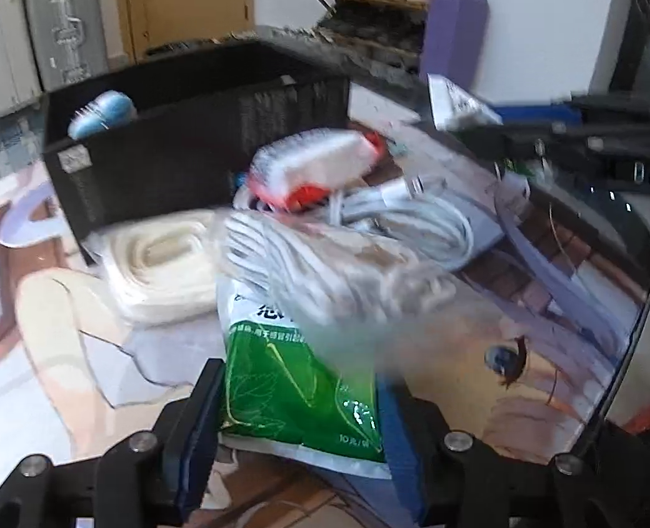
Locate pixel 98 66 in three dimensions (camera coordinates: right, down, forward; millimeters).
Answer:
(-1053, -943, 1406)

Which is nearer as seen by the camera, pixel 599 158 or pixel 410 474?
pixel 410 474

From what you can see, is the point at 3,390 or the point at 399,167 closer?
the point at 3,390

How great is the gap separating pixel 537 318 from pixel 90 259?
0.244 meters

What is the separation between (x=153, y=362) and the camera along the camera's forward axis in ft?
0.488

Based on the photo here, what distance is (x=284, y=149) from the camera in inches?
7.46

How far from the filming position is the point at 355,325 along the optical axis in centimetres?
11.2

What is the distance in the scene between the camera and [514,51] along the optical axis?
124.0cm

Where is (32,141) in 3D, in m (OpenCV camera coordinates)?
(-1.251, -0.538, 1.238)

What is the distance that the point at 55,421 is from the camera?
0.121 meters

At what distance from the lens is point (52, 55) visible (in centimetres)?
120.7

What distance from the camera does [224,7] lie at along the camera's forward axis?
2083 millimetres

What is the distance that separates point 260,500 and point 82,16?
1912 millimetres

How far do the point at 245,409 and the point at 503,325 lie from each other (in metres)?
0.134

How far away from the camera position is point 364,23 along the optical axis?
59.50 inches

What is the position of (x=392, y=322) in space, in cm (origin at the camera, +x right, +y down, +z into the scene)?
(2.0, 1.7, 11.3)

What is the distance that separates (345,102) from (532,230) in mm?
150

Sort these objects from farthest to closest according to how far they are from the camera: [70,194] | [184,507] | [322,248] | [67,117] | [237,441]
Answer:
1. [67,117]
2. [70,194]
3. [322,248]
4. [237,441]
5. [184,507]

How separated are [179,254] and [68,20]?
178.9 cm

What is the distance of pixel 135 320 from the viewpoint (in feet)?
0.486

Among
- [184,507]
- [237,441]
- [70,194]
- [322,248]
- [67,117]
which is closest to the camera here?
[184,507]

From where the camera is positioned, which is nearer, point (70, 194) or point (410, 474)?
point (410, 474)

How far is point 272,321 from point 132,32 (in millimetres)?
2468
